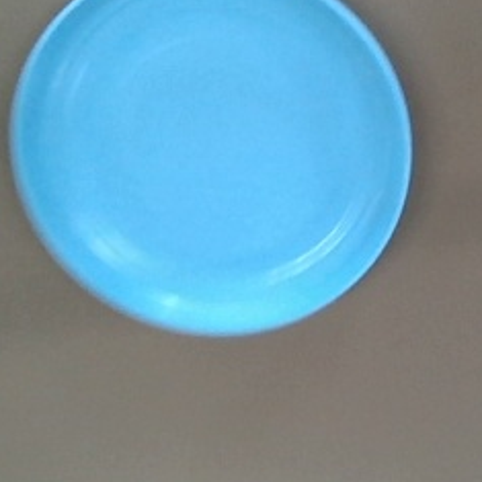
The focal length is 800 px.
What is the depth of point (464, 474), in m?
0.515
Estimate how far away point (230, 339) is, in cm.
46.8
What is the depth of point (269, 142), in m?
0.414
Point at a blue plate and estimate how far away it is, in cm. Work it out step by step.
Pixel: (214, 140)
Edge pixels: (13, 143), (411, 143)
Size in pixels = 411 − 13 = 398 px
True size ≈ 20.2 cm
Depth = focal length × true size / size in pixels = 800 × 20.2 / 398 = 40.6 cm
